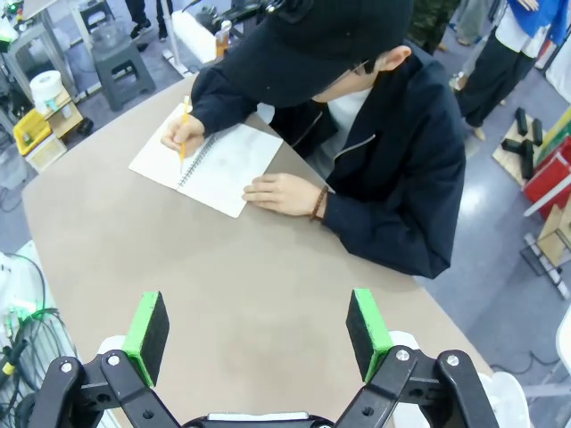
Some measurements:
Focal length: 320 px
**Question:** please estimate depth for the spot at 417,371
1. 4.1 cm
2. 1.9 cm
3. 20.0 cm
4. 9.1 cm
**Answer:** 4

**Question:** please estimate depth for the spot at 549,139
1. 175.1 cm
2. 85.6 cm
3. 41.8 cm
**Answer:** 1

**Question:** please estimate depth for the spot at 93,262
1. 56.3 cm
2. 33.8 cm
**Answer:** 1

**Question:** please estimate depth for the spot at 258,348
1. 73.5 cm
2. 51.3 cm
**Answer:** 2

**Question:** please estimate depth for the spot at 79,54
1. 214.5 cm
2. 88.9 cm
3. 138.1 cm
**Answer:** 1

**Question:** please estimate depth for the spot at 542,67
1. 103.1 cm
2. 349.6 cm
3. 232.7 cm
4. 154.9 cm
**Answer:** 3

